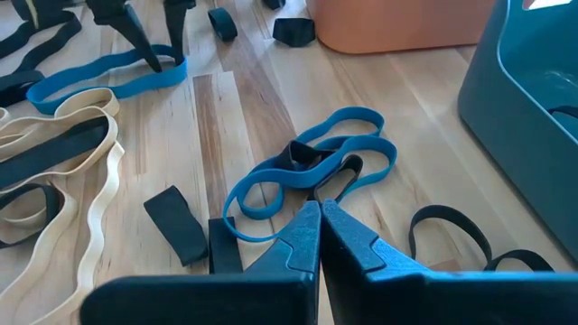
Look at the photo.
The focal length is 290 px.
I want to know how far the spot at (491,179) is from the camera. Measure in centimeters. Roughly 25 cm.
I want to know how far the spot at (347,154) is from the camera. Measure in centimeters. Roughly 25 cm.
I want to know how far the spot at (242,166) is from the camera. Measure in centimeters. Roughly 25 cm.
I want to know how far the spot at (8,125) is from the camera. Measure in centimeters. Roughly 23 cm.
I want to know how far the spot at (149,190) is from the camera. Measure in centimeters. Roughly 24 cm.
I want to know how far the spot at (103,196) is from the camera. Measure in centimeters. Roughly 23 cm.
